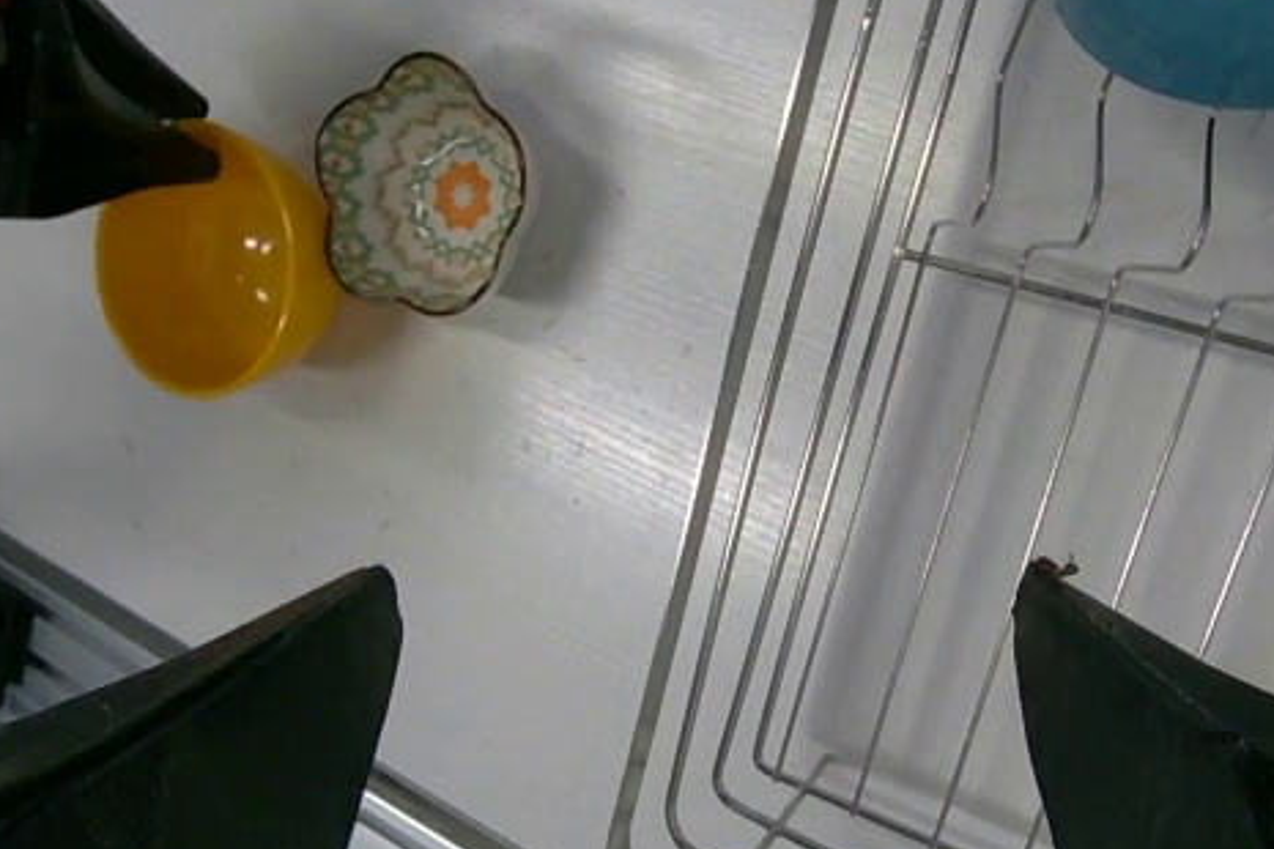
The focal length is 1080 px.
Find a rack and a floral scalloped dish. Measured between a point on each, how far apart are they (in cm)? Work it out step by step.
Rack: at (1256, 371), depth ≈ 33.7 cm
Floral scalloped dish: at (423, 168), depth ≈ 44.2 cm
Gap in the image plane ≈ 30.7 cm
Depth gap = 44.2 - 33.7 = 10.5 cm
Total distance = √(gap in the image plane² + depth gap²) = √(30.7² + 10.5²) = 32.4 cm
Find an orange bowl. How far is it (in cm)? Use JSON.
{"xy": [215, 283], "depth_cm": 47.2}
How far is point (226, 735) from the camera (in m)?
0.102
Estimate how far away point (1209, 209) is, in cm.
33.7
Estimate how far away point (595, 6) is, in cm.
41.3
